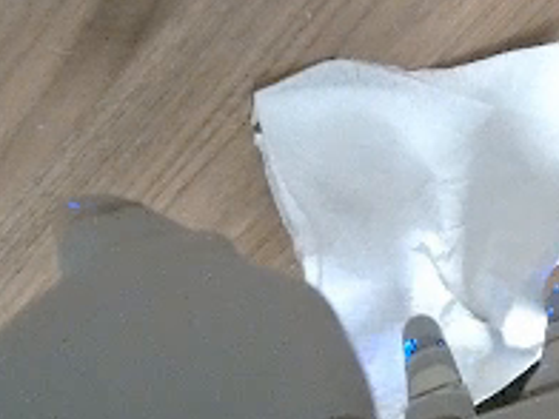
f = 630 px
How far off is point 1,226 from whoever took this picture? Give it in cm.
26.0 centimetres, roughly.
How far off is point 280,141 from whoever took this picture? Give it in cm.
25.5 centimetres, roughly.
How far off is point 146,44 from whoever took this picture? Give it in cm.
22.6 centimetres, roughly.
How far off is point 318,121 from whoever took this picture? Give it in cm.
25.3 centimetres, roughly.
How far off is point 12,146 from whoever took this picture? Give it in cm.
23.9 centimetres, roughly.
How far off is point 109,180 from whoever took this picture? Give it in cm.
25.9 centimetres, roughly.
